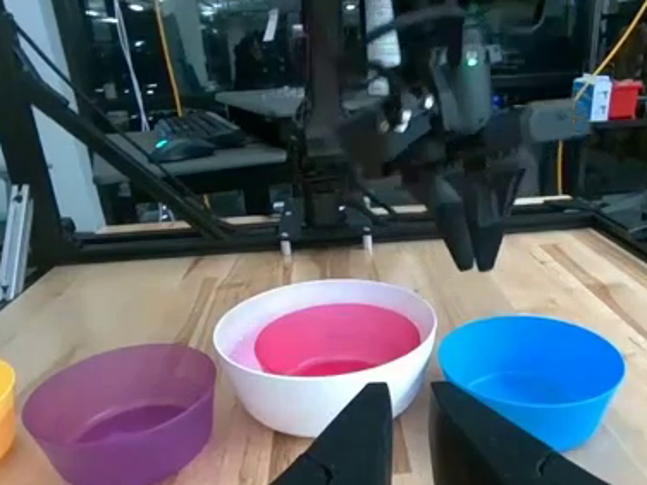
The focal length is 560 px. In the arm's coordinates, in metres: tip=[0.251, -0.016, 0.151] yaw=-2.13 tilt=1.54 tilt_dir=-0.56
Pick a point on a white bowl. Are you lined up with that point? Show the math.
White bowl: at (317, 401)
Where the gripper would land, going straight down: below the image
Offset right in the image ≈ -0.044 m
Offset up in the image ≈ 0.192 m
Image right, in the arm's axes = (cos(yaw), sin(yaw)) = (cos(-2.13), sin(-2.13)) = (-0.531, -0.848)
Image up, in the arm's axes = (-sin(yaw), cos(yaw)) = (0.848, -0.531)
Move = offset right × image right + offset up × image up = -0.044 × (-0.531, -0.848) + 0.192 × (0.848, -0.531) = (0.186, -0.065) m
New position = tip + move = (0.251, -0.016) + (0.186, -0.065) = (0.437, -0.081) m
Length of the move = √(0.186² + (-0.065)²) = 0.197 m
Lined up (within 0.02 m)? 0.197 ≥ 0.02, so no
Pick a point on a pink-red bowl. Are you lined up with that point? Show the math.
Pink-red bowl: at (338, 337)
Where the gripper would land, going straight down: below the image
Offset right in the image ≈ -0.038 m
Offset up in the image ≈ 0.322 m
Image right, in the arm's axes = (cos(yaw), sin(yaw)) = (cos(-2.13), sin(-2.13)) = (-0.531, -0.848)
Image up, in the arm's axes = (-sin(yaw), cos(yaw)) = (0.848, -0.531)
Move = offset right × image right + offset up × image up = -0.038 × (-0.531, -0.848) + 0.322 × (0.848, -0.531) = (0.293, -0.139) m
New position = tip + move = (0.251, -0.016) + (0.293, -0.139) = (0.544, -0.155) m
Length of the move = √(0.293² + (-0.139)²) = 0.324 m
Lined up (within 0.02 m)? 0.324 ≥ 0.02, so no
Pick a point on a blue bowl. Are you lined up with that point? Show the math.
Blue bowl: at (530, 375)
Where the gripper would land, going straight down: below the image
Offset right in the image ≈ 0.107 m
Offset up in the image ≈ 0.272 m
Image right, in the arm's axes = (cos(yaw), sin(yaw)) = (cos(-2.13), sin(-2.13)) = (-0.531, -0.848)
Image up, in the arm's axes = (-sin(yaw), cos(yaw)) = (0.848, -0.531)
Move = offset right × image right + offset up × image up = 0.107 × (-0.531, -0.848) + 0.272 × (0.848, -0.531) = (0.174, -0.235) m
New position = tip + move = (0.251, -0.016) + (0.174, -0.235) = (0.425, -0.251) m
Length of the move = √(0.174² + (-0.235)²) = 0.292 m
Lined up (within 0.02 m)? 0.292 ≥ 0.02, so no
